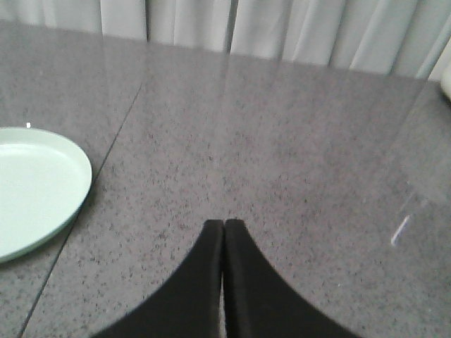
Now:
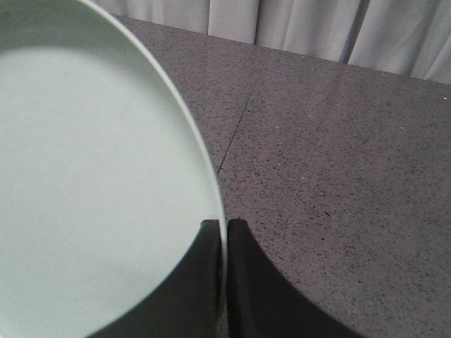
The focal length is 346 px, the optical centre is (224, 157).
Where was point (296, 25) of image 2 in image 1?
[181, 22]
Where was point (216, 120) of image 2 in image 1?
[113, 101]
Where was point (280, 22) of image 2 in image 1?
[167, 20]
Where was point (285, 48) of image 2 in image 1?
[175, 43]
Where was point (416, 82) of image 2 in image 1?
[284, 63]
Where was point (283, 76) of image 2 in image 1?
[174, 65]
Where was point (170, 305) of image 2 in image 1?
on the gripper
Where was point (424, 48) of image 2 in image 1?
[287, 36]
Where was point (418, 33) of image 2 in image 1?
[280, 24]
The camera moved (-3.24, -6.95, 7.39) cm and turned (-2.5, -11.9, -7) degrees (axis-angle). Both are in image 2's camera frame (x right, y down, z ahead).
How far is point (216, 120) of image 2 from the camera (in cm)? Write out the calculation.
In image 1: (113, 101)
Lens distortion: small
Without the rotation = (113, 101) rotated by (2.5, 11.9, 7) degrees = (196, 80)
Shift in y = 80 - 120 = -40 px
Pixels from centre = 80 - 157 = -77 px
Depth = (focal length · move down - pixels from centre · move ahead) / shift = (346 · (-6.95) - (-77) · 7.39) / (-40) = (-2404.7 - (-569.03)) / (-40) = -1835.67 / (-40) = 45.9 cm
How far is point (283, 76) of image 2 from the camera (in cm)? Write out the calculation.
In image 1: (174, 65)
Lens distortion: small
Without the rotation = (174, 65) rotated by (2.5, 11.9, 7) degrees = (258, 48)
Shift in y = 48 - 76 = -28 px
Pixels from centre = 48 - 157 = -109 px
Depth = (focal length · move down - pixels from centre · move ahead) / shift = (346 · (-6.95) - (-109) · 7.39) / (-28) = (-2404.7 - (-805.51)) / (-28) = -1599.19 / (-28) = 57.1 cm
